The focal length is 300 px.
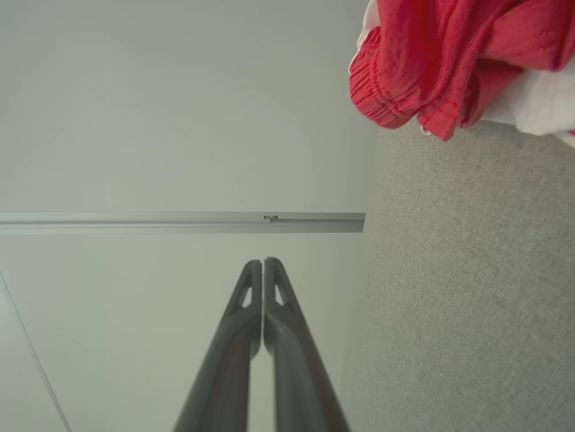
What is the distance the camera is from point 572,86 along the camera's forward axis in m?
0.13

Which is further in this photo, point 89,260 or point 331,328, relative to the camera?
point 331,328

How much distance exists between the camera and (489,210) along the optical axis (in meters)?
0.19

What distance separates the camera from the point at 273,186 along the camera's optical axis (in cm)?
71.0

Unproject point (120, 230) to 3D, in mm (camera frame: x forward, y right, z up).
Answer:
(728, -436, -36)

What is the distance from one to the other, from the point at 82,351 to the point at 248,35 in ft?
3.35

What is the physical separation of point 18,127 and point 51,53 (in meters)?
0.18

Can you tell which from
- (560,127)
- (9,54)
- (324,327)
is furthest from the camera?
(324,327)

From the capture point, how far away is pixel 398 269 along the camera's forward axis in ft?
0.98

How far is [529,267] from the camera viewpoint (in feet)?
0.52

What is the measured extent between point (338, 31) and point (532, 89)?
1.814 ft

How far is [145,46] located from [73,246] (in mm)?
532

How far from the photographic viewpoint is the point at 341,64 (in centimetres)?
63.1

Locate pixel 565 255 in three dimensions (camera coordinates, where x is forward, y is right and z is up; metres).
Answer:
(0.140, 0.125, -0.018)

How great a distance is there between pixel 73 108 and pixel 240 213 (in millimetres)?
432

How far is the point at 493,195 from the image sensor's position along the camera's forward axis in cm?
18.3

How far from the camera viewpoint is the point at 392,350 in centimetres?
30.3

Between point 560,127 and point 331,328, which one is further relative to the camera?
point 331,328

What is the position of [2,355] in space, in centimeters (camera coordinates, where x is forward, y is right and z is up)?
(85.4, -97.4, -47.3)

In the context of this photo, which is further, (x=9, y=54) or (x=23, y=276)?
(x=23, y=276)

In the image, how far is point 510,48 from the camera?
13.0cm

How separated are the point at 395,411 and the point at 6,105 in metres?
0.90

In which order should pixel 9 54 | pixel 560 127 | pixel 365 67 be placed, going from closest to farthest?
pixel 560 127
pixel 365 67
pixel 9 54
